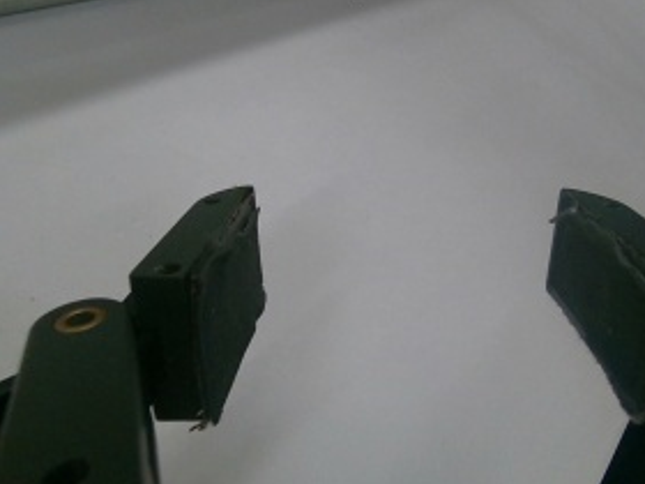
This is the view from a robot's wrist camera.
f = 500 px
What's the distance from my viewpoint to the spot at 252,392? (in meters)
~0.155 m
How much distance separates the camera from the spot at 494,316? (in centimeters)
~19.7 cm
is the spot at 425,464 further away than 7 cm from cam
yes
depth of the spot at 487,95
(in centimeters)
~27.1 cm
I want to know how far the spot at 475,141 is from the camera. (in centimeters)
~24.7 cm
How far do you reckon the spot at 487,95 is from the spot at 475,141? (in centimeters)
~4.2 cm
